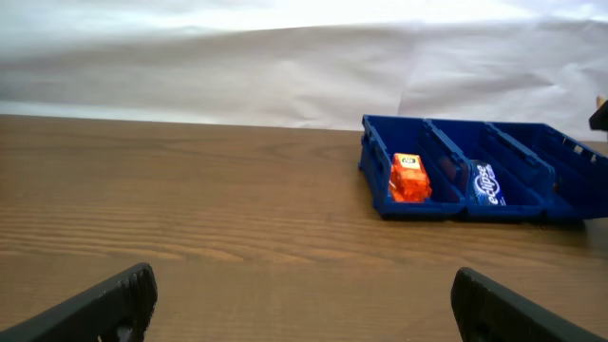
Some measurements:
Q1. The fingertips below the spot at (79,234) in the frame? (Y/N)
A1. Y.

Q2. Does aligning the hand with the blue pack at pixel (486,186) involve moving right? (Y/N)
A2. Y

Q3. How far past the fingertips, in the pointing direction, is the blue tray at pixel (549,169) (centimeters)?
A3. Estimated 27.5 centimeters.

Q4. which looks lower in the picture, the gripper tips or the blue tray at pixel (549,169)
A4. The gripper tips are lower in the picture.

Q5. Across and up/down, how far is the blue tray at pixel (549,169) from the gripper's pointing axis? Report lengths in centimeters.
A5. You'd move 28.3 centimeters right and 8.6 centimeters down.

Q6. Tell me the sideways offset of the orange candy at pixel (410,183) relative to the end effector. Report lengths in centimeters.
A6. 12.7 centimeters right.

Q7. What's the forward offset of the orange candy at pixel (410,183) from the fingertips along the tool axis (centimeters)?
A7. Close to 28.4 centimeters.

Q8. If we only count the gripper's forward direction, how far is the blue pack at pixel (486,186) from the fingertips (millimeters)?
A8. That'd be 295 millimeters.

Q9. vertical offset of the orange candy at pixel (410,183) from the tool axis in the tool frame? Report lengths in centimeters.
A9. It's 11.6 centimeters down in the gripper's frame.

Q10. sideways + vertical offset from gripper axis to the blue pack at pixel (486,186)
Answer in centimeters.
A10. It's 23.0 centimeters right and 12.3 centimeters down.

